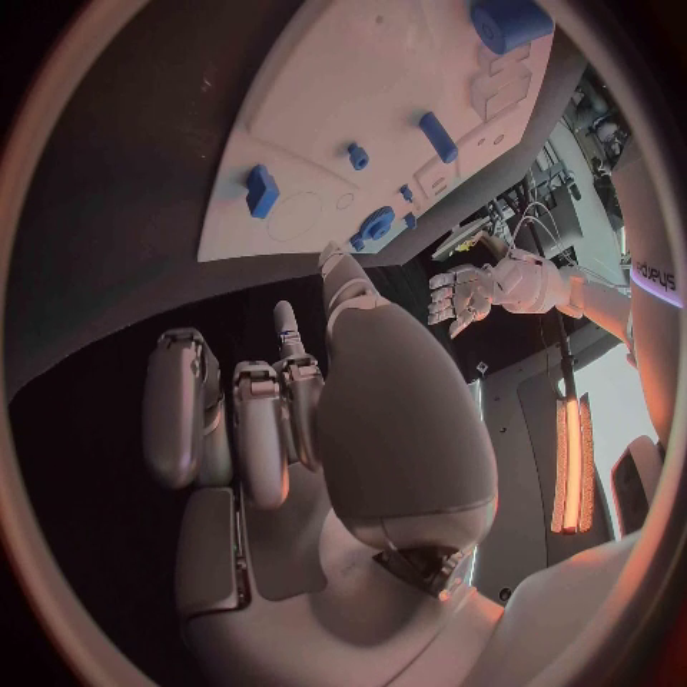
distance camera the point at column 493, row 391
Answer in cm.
It's 208.4 centimeters away.

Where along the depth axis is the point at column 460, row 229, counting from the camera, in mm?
Its depth is about 1352 millimeters.

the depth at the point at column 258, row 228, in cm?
The point at column 258, row 228 sits about 16.5 centimeters away.

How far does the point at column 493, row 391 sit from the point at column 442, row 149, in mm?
Looks like 2884 millimeters.

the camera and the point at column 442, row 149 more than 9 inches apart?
no

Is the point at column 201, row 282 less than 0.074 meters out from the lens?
no

